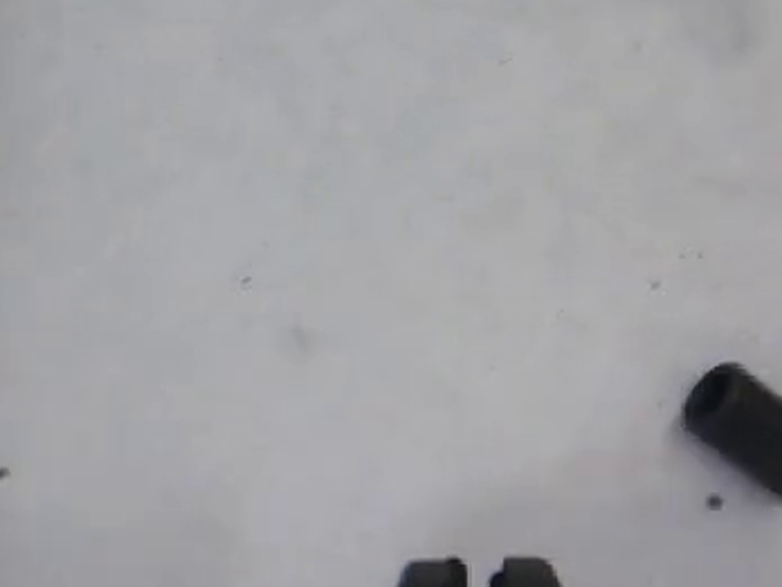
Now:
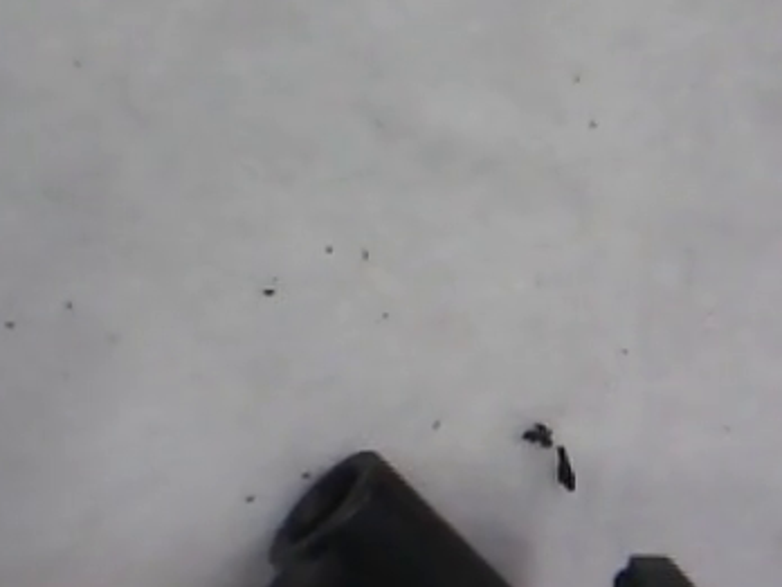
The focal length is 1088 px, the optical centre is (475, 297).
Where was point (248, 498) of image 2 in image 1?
[659, 403]
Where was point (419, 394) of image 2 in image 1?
[740, 325]
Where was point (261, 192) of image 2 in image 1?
[641, 229]
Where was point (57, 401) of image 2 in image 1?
[560, 361]
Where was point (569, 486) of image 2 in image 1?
out of view
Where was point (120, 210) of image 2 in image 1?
[574, 253]
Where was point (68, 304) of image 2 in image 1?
[556, 309]
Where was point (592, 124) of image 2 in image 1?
out of view
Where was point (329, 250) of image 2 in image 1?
[680, 254]
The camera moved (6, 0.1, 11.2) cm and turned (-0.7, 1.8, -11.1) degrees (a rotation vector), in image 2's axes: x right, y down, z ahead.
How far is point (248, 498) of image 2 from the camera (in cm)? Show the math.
In image 1: (659, 403)
Lens distortion: small
Without the rotation = (659, 403) rotated by (0.7, -1.8, 11.1) degrees = (602, 419)
Parallax in x = 602 − 248 = 354 px
Pixels from centre = 602 − 475 = 127 px
Depth = (focal length × move right − pixels from centre × move ahead) ÷ parallax = (1088 × 6 − 127 × 11.2) ÷ 354 = (6528 − 1422.4) ÷ 354 = 5105.6 ÷ 354 = 14.4 cm
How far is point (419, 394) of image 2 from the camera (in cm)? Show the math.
In image 1: (740, 325)
Lens distortion: small
Without the rotation = (740, 325) rotated by (0.7, -1.8, 11.1) degrees = (695, 358)
Parallax in x = 695 − 419 = 276 px
Pixels from centre = 695 − 475 = 220 px
Depth = (focal length × move right − pixels from centre × move ahead) ÷ parallax = (1088 × 6 − 220 × 11.2) ÷ 276 = (6528 − 2464) ÷ 276 = 4064 ÷ 276 = 14.7 cm
